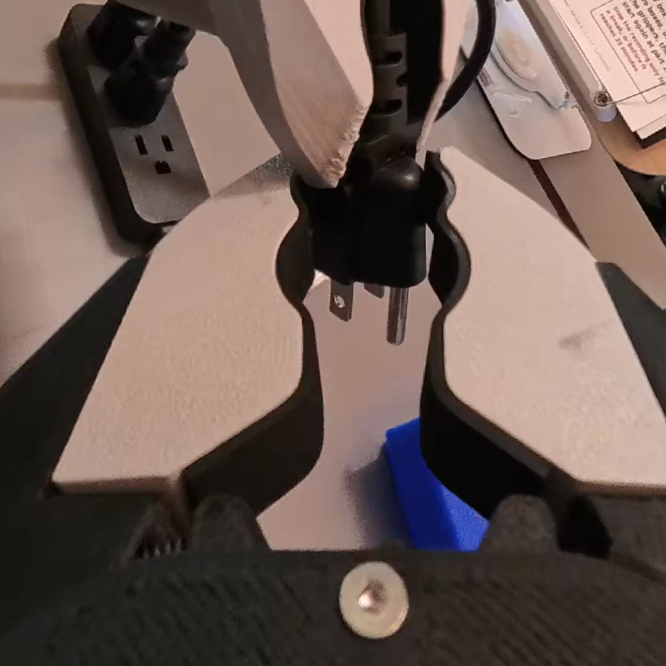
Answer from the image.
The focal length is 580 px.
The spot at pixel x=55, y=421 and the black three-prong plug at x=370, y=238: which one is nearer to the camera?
Pretty sure it's the spot at pixel x=55, y=421.
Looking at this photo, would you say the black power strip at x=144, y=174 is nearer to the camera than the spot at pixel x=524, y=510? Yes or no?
No
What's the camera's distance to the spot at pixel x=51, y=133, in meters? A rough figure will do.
I'd say 0.26 m.
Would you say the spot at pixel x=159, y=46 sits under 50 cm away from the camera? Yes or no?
Yes
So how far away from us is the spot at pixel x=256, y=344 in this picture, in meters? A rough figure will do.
It's 0.08 m away.
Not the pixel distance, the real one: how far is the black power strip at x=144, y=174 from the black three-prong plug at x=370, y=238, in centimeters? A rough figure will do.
About 17 cm, straight-line.
